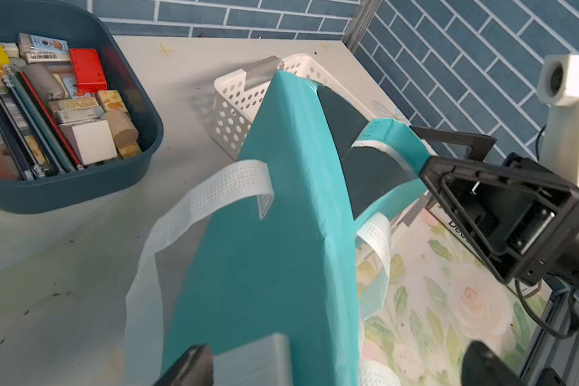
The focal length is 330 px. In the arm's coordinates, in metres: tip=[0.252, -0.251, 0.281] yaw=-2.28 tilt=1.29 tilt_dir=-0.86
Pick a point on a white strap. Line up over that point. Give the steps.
White strap: at (242, 180)
Going straight down, the gripper lands: below the picture
Gap right in the picture ≈ -0.028 m
Gap up in the picture ≈ 0.092 m
Picture right, in the arm's axes = (cos(yaw), sin(yaw)) = (cos(-2.28), sin(-2.28)) = (-0.651, -0.759)
Picture up, in the arm's axes = (-sin(yaw), cos(yaw)) = (0.759, -0.651)
Move = gap right × picture right + gap up × picture up = -0.028 × (-0.651, -0.759) + 0.092 × (0.759, -0.651) = (0.088, -0.039) m
New position = tip + move = (0.252, -0.251) + (0.088, -0.039) = (0.340, -0.290) m
Distance to move = √(0.088² + (-0.039)²) = 0.096 m
Lined up to begin with (within 0.02 m)? 0.096 ≥ 0.02, so no
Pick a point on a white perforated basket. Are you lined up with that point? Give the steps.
White perforated basket: at (242, 86)
Going straight down, the gripper lands: below the picture
Gap right in the picture ≈ -0.038 m
Gap up in the picture ≈ 0.379 m
Picture right, in the arm's axes = (cos(yaw), sin(yaw)) = (cos(-2.28), sin(-2.28)) = (-0.651, -0.759)
Picture up, in the arm's axes = (-sin(yaw), cos(yaw)) = (0.759, -0.651)
Move = gap right × picture right + gap up × picture up = -0.038 × (-0.651, -0.759) + 0.379 × (0.759, -0.651) = (0.312, -0.218) m
New position = tip + move = (0.252, -0.251) + (0.312, -0.218) = (0.564, -0.469) m
Distance to move = √(0.312² + (-0.218)²) = 0.381 m
Lined up (within 0.02 m)? 0.381 ≥ 0.02, so no
